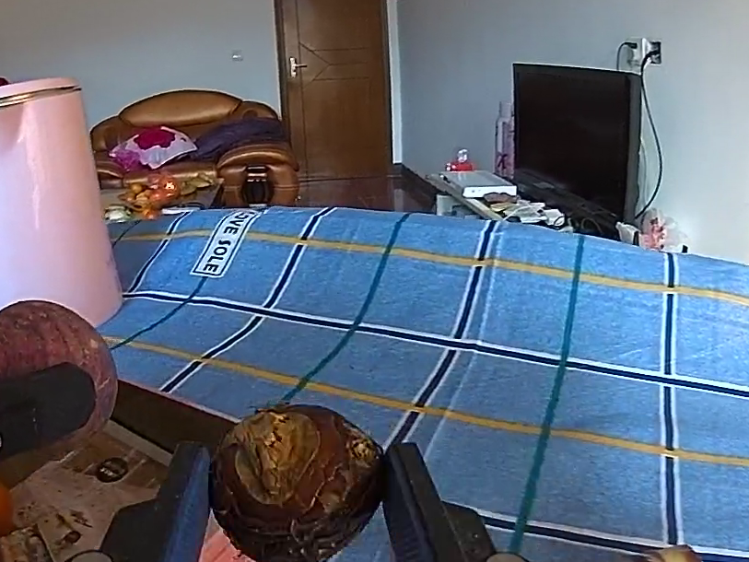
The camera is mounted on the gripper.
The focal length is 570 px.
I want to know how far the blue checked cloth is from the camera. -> 31.6 cm.
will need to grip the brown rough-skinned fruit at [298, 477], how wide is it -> 3.5 cm.
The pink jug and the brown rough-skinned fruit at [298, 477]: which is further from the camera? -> The pink jug.
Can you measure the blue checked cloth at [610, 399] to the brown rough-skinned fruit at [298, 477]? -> 28.8 cm.
